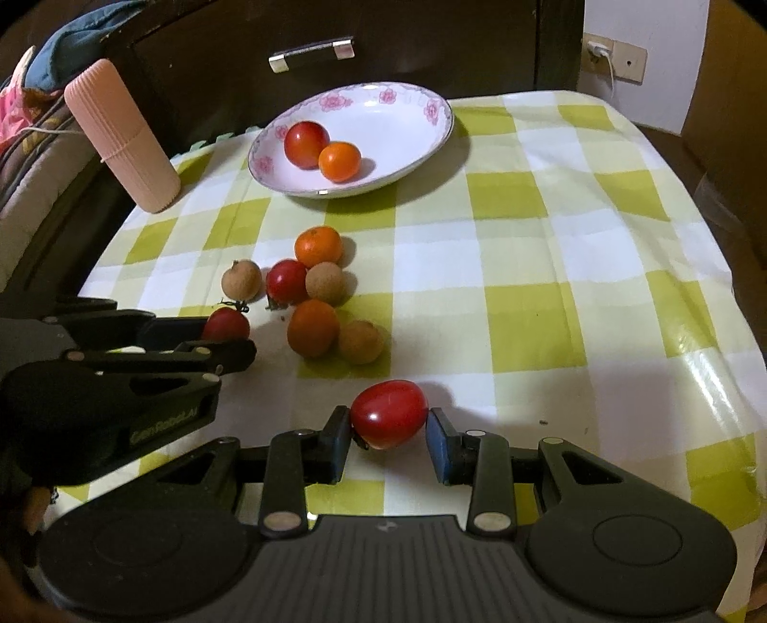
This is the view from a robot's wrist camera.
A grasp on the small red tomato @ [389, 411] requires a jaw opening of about 3.1 centimetres.
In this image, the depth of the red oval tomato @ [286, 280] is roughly 22.2 centimetres.
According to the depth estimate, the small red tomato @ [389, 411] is 13.8 centimetres from the camera.
